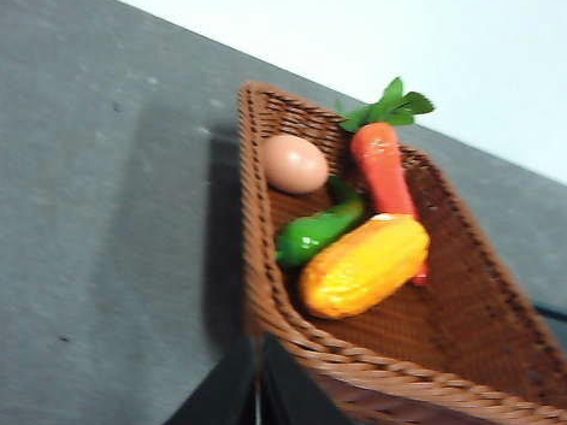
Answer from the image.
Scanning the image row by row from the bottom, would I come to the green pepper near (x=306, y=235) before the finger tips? No.
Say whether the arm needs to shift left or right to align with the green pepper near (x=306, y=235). Right, judging by the image.
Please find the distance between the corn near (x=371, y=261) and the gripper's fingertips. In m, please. My estimate: 0.211 metres.
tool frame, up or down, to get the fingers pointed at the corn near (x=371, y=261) To aim directly at the corn near (x=371, y=261), the end effector must shift, in its own frame, down.
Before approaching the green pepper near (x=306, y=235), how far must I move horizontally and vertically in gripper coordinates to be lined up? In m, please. To line the gripper up with the green pepper near (x=306, y=235) in its own frame, it should move 0.029 metres to the right and 0.059 metres down.
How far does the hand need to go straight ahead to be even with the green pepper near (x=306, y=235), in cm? Close to 21.2 centimetres.
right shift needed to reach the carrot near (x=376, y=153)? yes
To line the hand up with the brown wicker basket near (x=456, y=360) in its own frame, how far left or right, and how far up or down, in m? Move the gripper 0.125 metres to the right and 0.136 metres down.
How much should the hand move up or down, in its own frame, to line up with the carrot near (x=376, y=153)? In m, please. The up/down move of the end effector in its own frame that lines it up with the carrot near (x=376, y=153) is 0.037 metres down.
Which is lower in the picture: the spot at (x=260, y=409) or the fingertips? In the picture, the spot at (x=260, y=409) appears lower than the fingertips.
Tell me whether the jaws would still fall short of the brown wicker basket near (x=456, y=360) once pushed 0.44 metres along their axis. no
